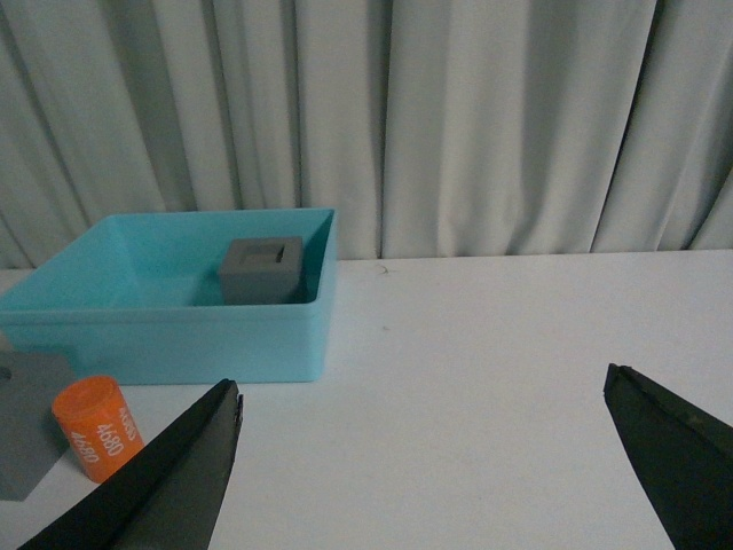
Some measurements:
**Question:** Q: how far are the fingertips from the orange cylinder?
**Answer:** 333 mm.

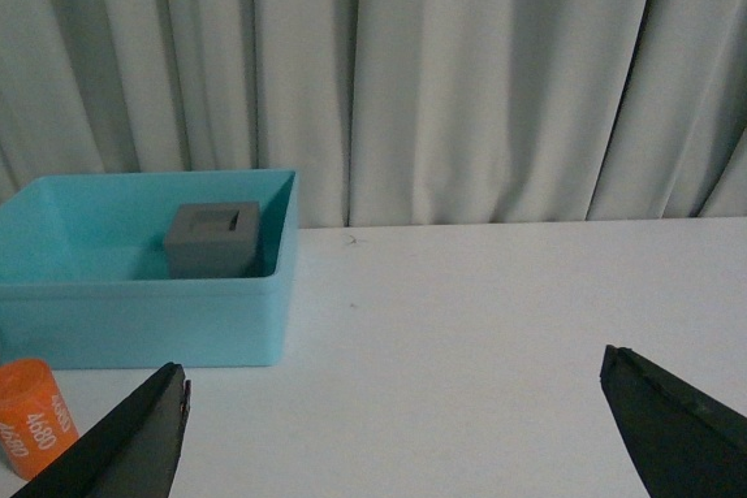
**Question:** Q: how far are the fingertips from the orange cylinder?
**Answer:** 331 mm.

